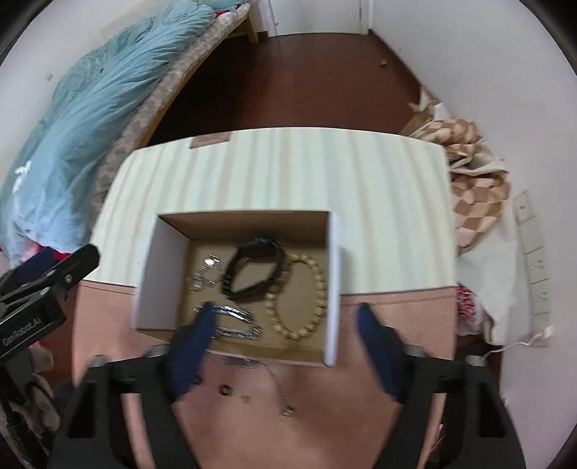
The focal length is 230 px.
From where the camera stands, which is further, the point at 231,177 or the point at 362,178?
the point at 231,177

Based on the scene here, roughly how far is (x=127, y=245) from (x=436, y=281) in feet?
1.391

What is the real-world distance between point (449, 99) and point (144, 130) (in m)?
1.205

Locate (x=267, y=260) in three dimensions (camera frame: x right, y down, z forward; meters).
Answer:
(-0.023, 0.029, 0.245)

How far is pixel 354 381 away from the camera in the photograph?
7.35 inches

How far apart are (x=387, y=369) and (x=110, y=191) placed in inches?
19.62

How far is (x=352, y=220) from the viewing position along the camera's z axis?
0.253 metres

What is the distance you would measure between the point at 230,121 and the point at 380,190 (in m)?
1.013

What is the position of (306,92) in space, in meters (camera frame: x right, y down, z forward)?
(0.102, -0.775, 1.053)

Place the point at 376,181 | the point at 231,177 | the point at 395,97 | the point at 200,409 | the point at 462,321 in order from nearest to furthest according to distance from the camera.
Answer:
the point at 200,409 → the point at 376,181 → the point at 231,177 → the point at 462,321 → the point at 395,97

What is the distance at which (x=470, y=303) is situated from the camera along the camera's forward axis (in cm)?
41.1

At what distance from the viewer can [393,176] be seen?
269 mm

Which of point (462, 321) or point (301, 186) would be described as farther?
point (462, 321)

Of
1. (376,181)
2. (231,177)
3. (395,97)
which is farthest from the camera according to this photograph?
(395,97)

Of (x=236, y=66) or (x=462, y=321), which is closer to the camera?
(x=462, y=321)

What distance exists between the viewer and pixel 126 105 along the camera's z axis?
1.267 ft

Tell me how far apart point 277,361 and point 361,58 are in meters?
1.806

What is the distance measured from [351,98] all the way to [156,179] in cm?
107.0

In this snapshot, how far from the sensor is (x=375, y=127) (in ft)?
2.965

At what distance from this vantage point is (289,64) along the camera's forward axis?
4.009 feet

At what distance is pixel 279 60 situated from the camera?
1.272m

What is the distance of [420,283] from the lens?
0.705 feet

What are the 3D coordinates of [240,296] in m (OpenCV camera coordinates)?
(-0.049, 0.063, 0.222)
